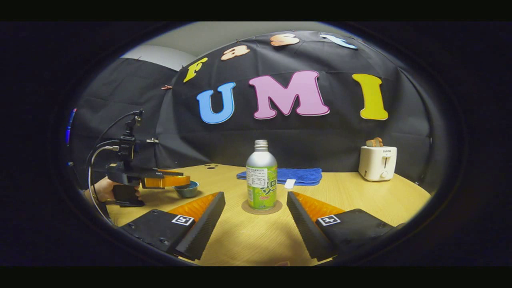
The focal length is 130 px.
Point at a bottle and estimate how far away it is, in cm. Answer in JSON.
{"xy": [262, 180], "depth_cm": 24.7}
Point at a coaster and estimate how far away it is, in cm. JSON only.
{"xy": [262, 212], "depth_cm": 25.0}
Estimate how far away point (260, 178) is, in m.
0.248
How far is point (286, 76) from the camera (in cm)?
53.6
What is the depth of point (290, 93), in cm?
54.9
